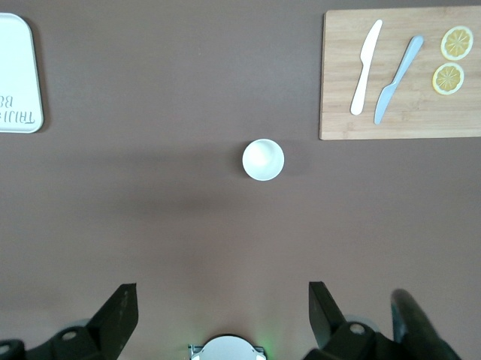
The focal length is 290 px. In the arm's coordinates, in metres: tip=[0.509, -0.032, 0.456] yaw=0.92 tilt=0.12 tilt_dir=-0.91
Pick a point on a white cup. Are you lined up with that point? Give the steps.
White cup: at (263, 157)
Where the gripper would land: (241, 158)
Gap right in the picture ≈ 0.046 m
Gap up in the picture ≈ 0.005 m
Picture right, in the arm's axes = (cos(yaw), sin(yaw)) = (cos(0.92), sin(0.92)) = (0.606, 0.796)
Picture up, in the arm's axes = (-sin(yaw), cos(yaw)) = (-0.796, 0.606)
Move = gap right × picture right + gap up × picture up = 0.046 × (0.606, 0.796) + 0.005 × (-0.796, 0.606) = (0.024, 0.040) m
New position = tip + move = (0.509, -0.032) + (0.024, 0.040) = (0.533, 0.008) m
Distance to move = √(0.024² + 0.040²) = 0.047 m
Lined up (within 0.02 m)? 0.047 ≥ 0.02, so no
